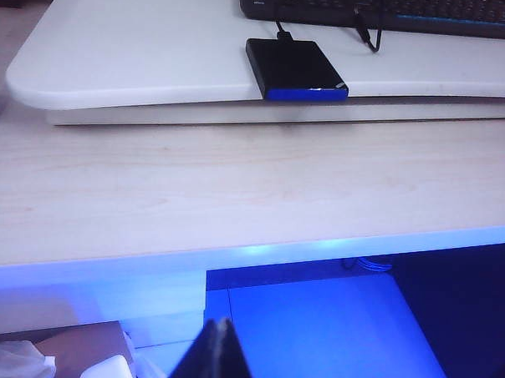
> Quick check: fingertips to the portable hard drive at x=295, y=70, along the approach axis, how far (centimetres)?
31.0
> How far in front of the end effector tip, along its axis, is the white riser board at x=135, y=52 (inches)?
13.2
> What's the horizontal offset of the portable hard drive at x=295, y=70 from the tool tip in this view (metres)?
right 0.042
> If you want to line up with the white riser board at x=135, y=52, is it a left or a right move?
left
